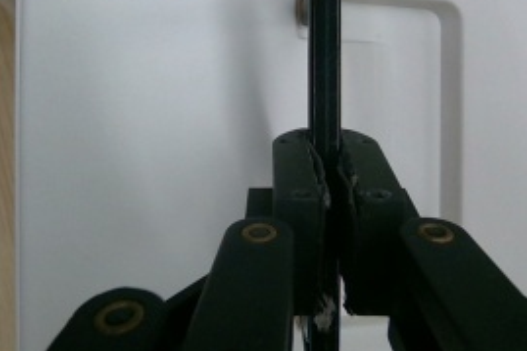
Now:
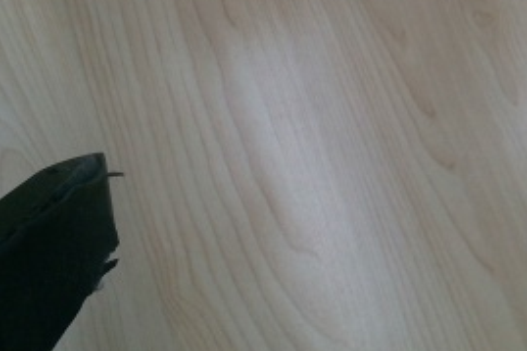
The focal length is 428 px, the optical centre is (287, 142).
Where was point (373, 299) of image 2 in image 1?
hidden
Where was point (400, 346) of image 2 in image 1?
out of view
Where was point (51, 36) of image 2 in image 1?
out of view
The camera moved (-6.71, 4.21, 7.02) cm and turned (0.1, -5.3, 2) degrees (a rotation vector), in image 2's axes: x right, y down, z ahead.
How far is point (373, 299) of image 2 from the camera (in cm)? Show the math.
In image 1: hidden, so can't triangulate
Estimated depth: about 23.5 cm
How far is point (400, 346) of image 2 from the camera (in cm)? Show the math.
In image 1: out of view, so can't triangulate
Estimated depth: about 23.5 cm
